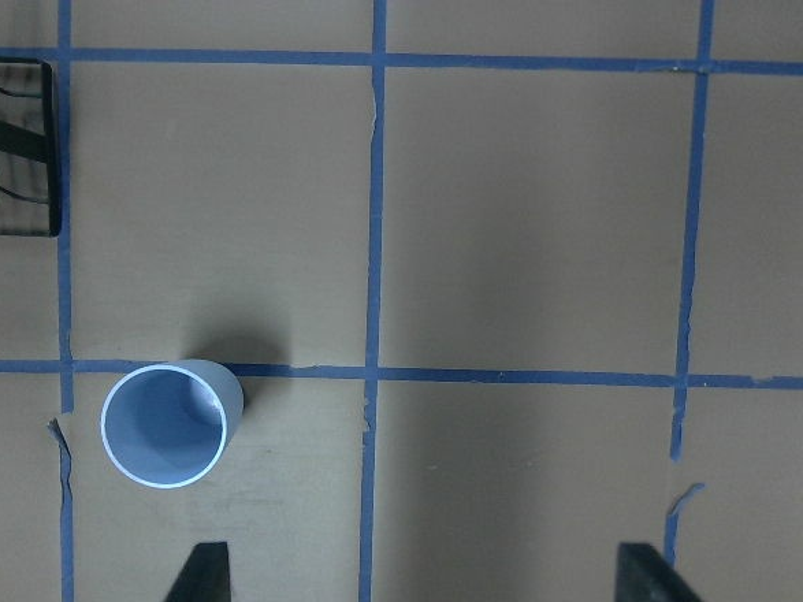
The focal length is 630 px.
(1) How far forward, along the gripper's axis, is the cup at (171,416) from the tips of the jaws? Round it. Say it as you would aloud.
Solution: Thirty-two centimetres
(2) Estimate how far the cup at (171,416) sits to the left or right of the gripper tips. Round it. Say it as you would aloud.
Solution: Left by sixteen centimetres
